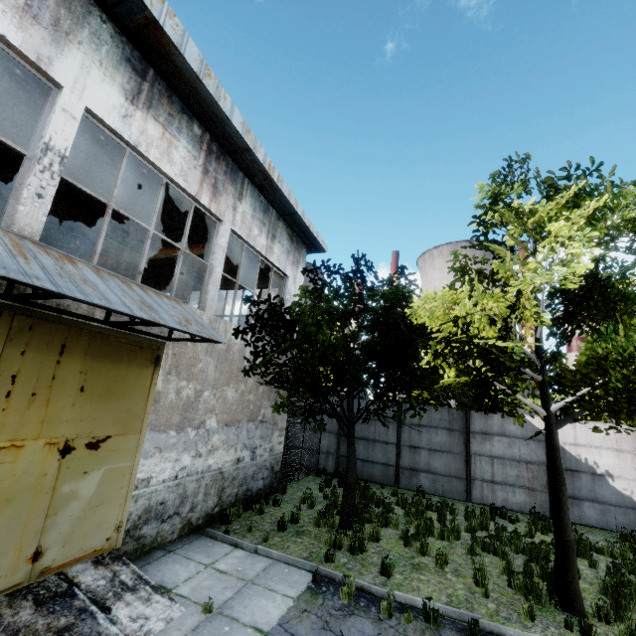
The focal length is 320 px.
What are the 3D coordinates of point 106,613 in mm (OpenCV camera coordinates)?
(-3118, 4365, 4695)

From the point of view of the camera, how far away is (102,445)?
5770 millimetres

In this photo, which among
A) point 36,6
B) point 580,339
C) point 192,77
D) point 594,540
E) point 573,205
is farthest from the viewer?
point 580,339

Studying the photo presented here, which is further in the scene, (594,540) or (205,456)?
(594,540)

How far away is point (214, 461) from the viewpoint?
28.0ft

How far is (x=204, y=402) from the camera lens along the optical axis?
8188mm

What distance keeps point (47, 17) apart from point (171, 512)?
944cm

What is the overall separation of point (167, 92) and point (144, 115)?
1021 millimetres

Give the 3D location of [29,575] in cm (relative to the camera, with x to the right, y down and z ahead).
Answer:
(-433, 386, 477)

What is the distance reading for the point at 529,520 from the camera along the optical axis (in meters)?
10.9

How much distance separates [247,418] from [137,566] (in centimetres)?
433

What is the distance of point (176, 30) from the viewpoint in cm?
641

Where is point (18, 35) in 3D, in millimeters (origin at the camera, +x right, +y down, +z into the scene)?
(-4376, -4129, 4645)

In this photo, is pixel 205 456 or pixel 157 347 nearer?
pixel 157 347

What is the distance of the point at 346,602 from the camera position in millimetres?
5797

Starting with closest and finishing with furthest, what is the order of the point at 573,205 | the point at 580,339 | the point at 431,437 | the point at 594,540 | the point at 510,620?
the point at 510,620, the point at 573,205, the point at 594,540, the point at 431,437, the point at 580,339

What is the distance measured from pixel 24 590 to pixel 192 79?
9716 millimetres

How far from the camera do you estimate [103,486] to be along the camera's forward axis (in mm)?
5789

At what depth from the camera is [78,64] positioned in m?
5.39

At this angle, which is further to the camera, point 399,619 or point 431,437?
point 431,437

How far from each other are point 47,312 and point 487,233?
9.72 m

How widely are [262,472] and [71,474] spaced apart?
649cm

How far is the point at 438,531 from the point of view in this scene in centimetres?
909
